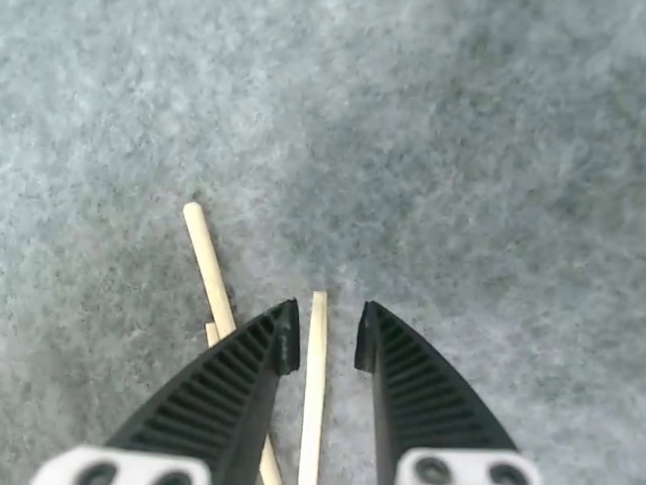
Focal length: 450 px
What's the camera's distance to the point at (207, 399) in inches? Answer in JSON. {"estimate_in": 3.6}
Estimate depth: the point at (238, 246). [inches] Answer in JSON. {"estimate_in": 6.1}
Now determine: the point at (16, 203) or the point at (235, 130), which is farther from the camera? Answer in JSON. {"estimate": "point at (16, 203)"}
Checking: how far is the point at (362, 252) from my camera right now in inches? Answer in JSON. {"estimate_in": 5.6}
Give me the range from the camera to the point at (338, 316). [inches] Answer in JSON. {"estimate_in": 5.7}
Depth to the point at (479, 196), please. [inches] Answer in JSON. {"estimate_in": 5.1}
